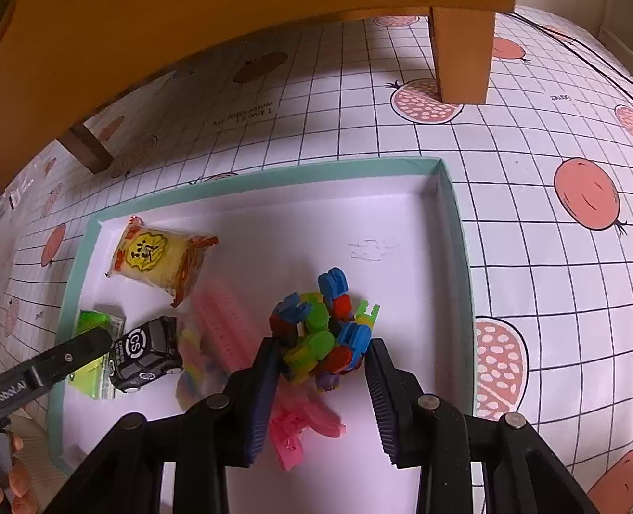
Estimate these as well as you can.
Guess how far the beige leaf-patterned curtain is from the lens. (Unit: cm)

not found

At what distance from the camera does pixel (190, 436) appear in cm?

6.0 cm

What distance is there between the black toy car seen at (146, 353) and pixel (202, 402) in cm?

9.2 cm

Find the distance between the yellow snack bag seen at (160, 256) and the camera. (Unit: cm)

16.9 cm

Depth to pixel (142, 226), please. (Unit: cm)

19.5 cm

